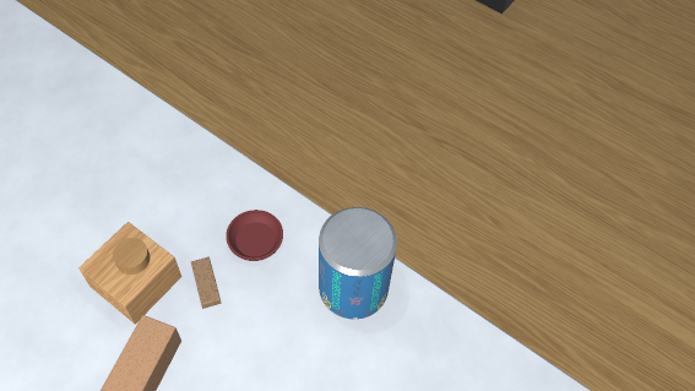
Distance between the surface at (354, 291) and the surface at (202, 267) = 18 cm
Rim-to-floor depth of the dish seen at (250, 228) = 1 cm
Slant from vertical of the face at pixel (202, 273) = 90 degrees
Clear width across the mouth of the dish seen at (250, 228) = 6 cm
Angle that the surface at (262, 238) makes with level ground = 0 degrees
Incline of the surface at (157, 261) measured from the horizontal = 1 degree
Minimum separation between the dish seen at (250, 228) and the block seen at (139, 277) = 6 cm
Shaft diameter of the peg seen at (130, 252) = 3 cm
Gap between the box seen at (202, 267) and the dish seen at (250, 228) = 2 cm
